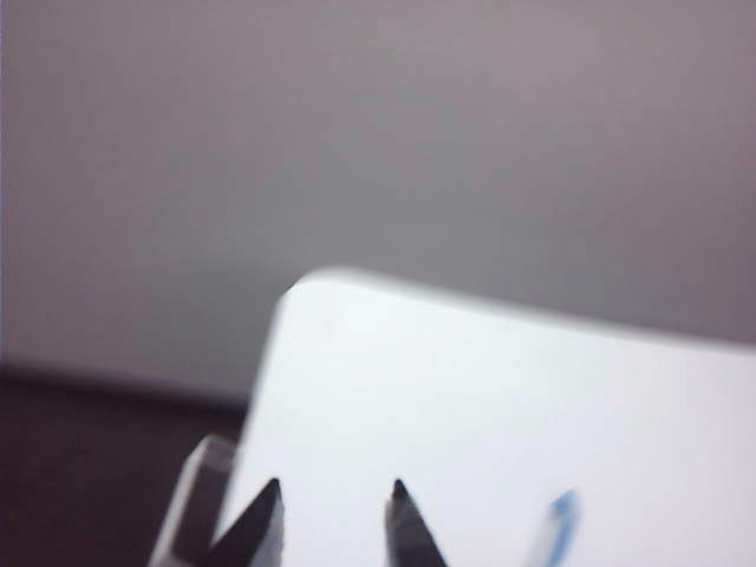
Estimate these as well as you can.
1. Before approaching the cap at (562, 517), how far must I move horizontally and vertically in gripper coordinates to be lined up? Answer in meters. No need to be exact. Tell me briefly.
It's 0.11 meters right and 0.20 meters down.
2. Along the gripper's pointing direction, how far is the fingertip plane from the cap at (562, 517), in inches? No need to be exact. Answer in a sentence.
Measured along the approach axis, the fingertips are short of the cap at (562, 517) by 6 inches.
